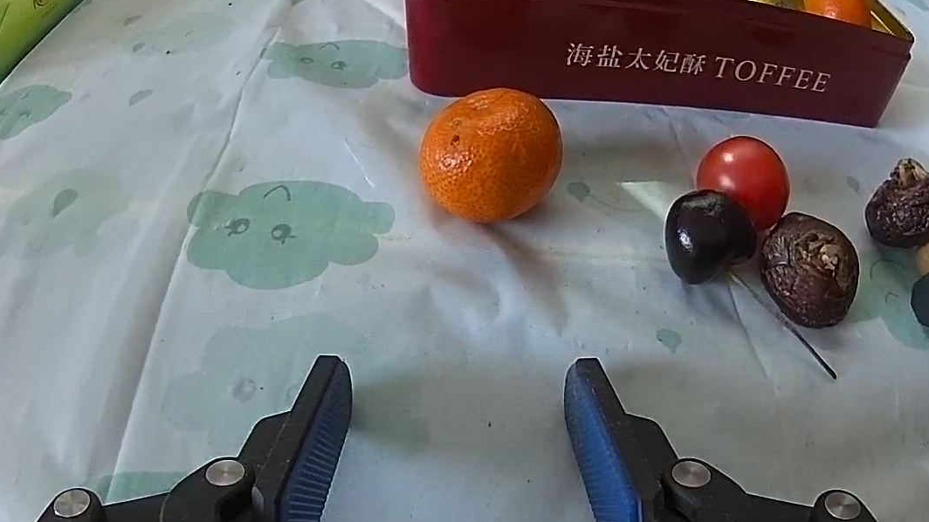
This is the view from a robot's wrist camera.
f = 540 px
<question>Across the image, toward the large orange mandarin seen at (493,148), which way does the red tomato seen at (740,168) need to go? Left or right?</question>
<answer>left</answer>
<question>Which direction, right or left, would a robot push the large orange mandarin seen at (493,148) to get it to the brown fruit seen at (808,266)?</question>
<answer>right</answer>
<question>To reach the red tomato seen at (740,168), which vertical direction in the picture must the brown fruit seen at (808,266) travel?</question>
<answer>up</answer>
